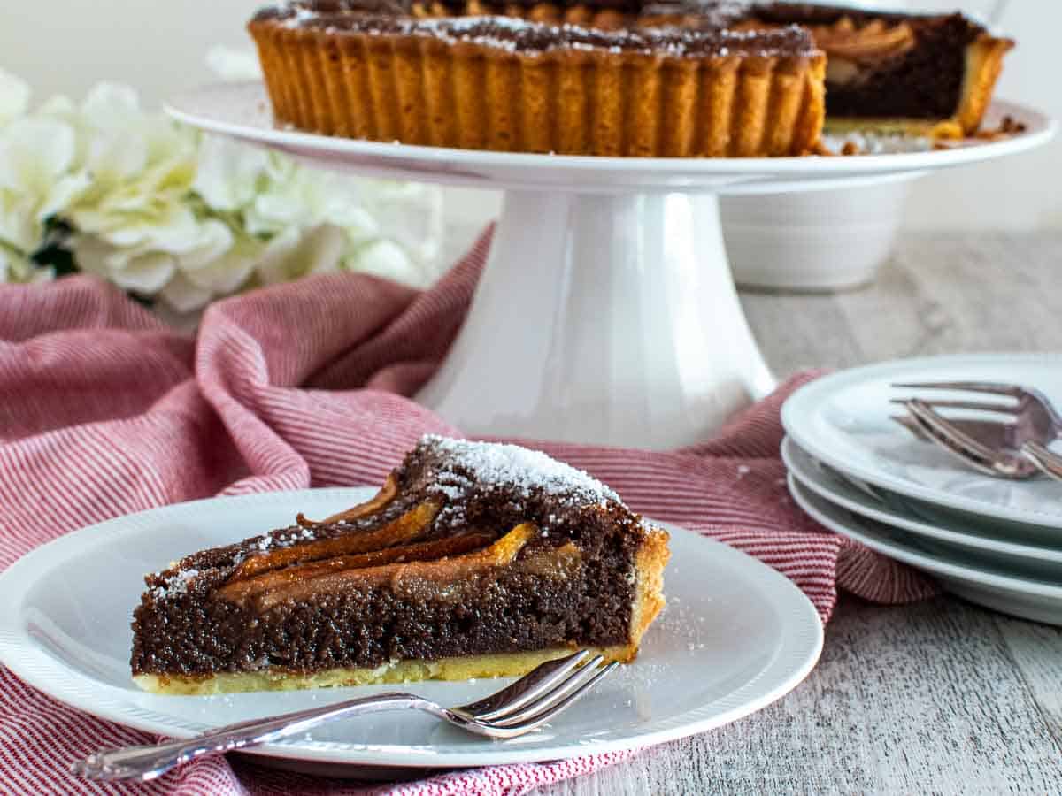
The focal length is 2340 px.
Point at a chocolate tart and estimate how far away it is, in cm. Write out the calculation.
Position in the image: (412, 580)
Opposite edges: (136, 636), (663, 534)
Size in pixels = √((663 − 136)² + (636 − 534)²) = 537 px
Physical size ≈ 13.7 cm
Distance = focal length × physical size / size in pixels = 2340 × 13.7 / 537 = 59.7 cm
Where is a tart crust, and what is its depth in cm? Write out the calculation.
Position in the image: (542, 95)
Opposite edges: (265, 73), (822, 111)
Size in pixels = √((822 − 265)² + (111 − 73)²) = 558 px
Physical size ≈ 17.7 cm
Distance = focal length × physical size / size in pixels = 2340 × 17.7 / 558 = 74.2 cm
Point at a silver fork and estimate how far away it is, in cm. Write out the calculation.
Position in the image: (469, 717)
Opposite edges: (70, 769), (614, 667)
Size in pixels = √((614 − 70)² + (769 − 667)²) = 553 px
Physical size ≈ 13.0 cm
Distance = focal length × physical size / size in pixels = 2340 × 13.0 / 553 = 55.0 cm
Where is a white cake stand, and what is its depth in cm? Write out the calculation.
Position in the image: (595, 275)
Opposite edges: (168, 110), (1041, 141)
Size in pixels = √((1041 − 168)² + (141 − 110)²) = 874 px
Physical size ≈ 29.1 cm
Distance = focal length × physical size / size in pixels = 2340 × 29.1 / 874 = 77.9 cm
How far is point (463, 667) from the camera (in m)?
0.599
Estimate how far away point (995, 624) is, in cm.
65.7
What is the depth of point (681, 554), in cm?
64.0
